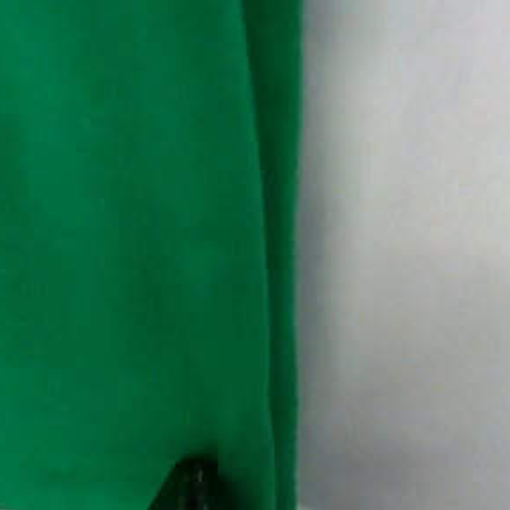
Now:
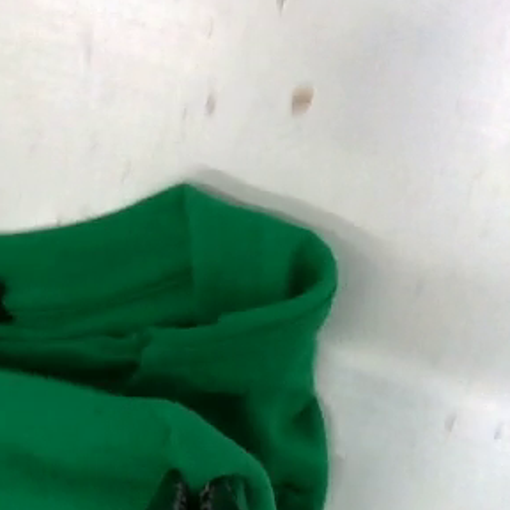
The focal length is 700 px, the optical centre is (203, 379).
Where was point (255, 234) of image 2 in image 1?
out of view
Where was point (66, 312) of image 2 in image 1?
out of view
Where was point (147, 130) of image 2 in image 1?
out of view
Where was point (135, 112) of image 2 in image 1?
out of view
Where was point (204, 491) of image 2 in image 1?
on the gripper
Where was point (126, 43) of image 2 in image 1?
out of view
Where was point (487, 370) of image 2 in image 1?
out of view
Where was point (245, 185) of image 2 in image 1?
out of view
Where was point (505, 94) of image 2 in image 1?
out of view
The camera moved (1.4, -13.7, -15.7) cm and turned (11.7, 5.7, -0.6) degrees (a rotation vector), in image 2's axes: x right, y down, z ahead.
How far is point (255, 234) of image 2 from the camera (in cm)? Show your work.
Same point in image 1: out of view, so can't triangulate
Depth ~ 18.4 cm
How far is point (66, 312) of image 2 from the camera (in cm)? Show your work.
Same point in image 1: out of view, so can't triangulate
Depth ~ 21.0 cm
